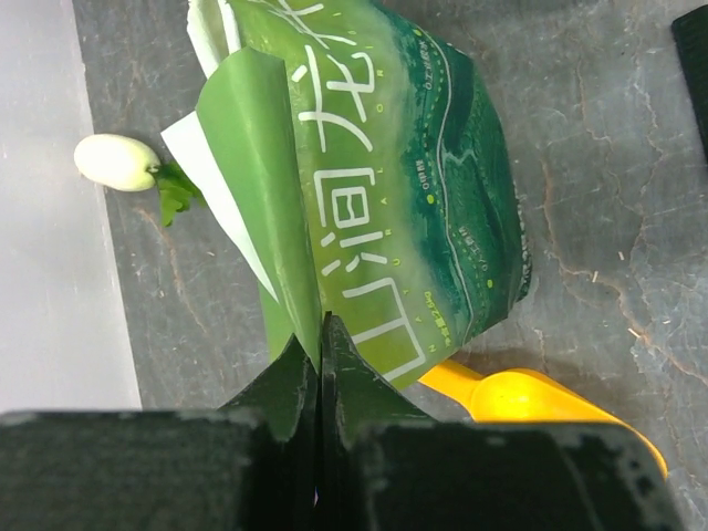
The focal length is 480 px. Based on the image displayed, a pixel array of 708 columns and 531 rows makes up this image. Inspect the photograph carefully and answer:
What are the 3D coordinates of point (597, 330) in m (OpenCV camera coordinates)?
(0.171, 0.046, 0.345)

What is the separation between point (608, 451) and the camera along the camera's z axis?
33 mm

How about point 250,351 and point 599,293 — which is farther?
point 250,351

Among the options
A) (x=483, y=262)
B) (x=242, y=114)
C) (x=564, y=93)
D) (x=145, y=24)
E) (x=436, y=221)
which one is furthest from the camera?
(x=145, y=24)

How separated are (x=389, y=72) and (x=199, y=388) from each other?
48.2 centimetres

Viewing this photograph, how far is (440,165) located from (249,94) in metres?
0.14

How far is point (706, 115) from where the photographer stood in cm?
28.8

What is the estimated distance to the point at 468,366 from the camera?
15.63 inches

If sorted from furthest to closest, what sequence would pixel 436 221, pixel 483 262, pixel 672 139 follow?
pixel 672 139 > pixel 483 262 > pixel 436 221

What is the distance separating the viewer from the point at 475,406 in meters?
0.35

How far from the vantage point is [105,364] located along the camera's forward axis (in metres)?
0.61

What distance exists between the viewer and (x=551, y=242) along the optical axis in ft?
1.14

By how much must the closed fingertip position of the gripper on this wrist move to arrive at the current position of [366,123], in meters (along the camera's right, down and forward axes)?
(0.015, -0.078, 0.051)

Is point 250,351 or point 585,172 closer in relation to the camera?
point 585,172

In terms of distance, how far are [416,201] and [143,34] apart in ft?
1.45

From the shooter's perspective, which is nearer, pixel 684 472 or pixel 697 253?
pixel 697 253

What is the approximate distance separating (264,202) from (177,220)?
460mm

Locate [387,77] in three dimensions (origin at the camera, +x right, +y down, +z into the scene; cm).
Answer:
(1.4, -8.2, 21.0)

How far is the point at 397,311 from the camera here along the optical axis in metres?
0.21

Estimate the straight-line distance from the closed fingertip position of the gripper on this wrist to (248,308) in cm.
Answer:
37.5

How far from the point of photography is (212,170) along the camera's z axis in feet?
0.42

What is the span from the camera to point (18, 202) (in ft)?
1.70

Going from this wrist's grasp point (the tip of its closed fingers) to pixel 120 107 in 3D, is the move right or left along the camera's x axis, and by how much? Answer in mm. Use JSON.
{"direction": "left", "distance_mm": 266}

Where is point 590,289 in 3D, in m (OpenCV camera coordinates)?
(0.164, 0.017, 0.341)

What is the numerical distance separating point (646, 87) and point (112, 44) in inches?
20.97

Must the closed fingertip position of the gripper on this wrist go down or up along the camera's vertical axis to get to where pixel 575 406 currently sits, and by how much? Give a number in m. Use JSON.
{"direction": "down", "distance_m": 0.074}

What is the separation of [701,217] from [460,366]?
0.19 m
